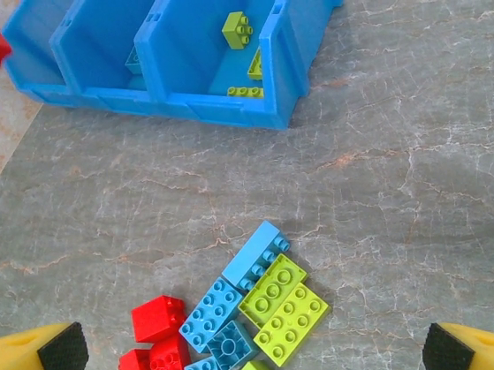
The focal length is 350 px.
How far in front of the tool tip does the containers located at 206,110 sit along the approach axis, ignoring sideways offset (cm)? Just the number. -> 31.9
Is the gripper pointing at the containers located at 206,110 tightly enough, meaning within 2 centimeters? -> no
